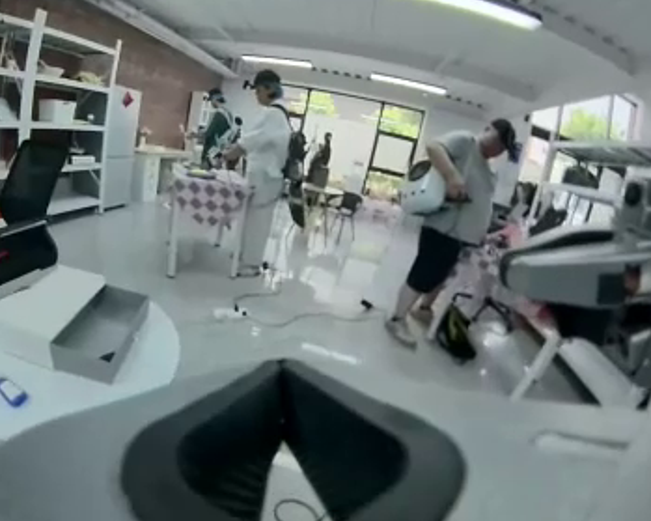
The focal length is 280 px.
the depth at the open grey box at pixel [94, 325]?
=> 0.55 m.
At which pixel can you see a round white table, and how far away, in m?
=> [36, 380], 0.37 m
